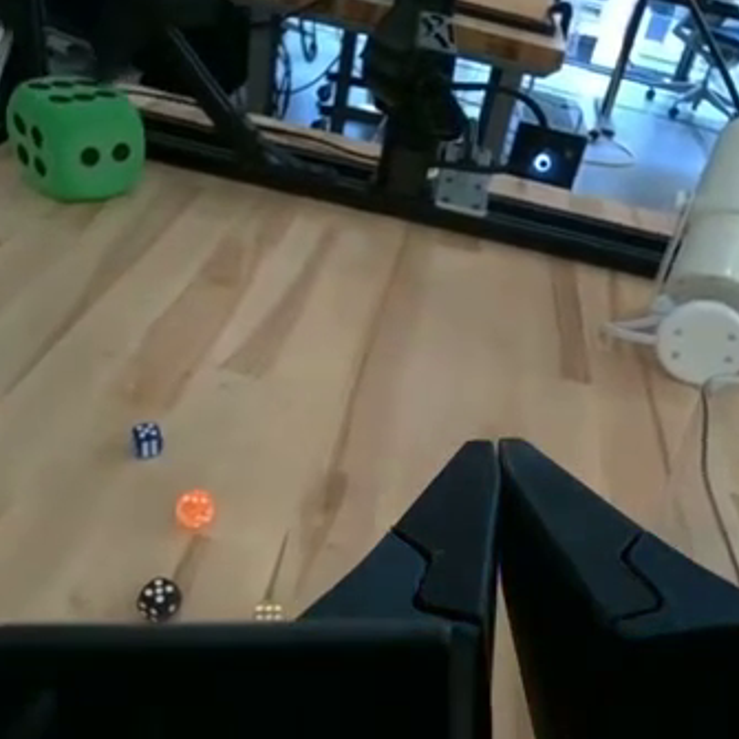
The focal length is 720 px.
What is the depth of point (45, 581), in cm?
31.5
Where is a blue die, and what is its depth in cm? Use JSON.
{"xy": [144, 431], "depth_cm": 38.2}
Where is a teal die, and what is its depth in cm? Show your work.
Position in the image: (71, 118)
Endpoints: (9, 138), (144, 138)
Span in the image = 144 − 9 = 135 px
Actual span ≈ 10.4 cm
Depth = focal length × actual span / span in the image = 720 × 10.4 / 135 = 55.5 cm
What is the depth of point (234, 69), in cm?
170.4
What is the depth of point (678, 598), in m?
0.062
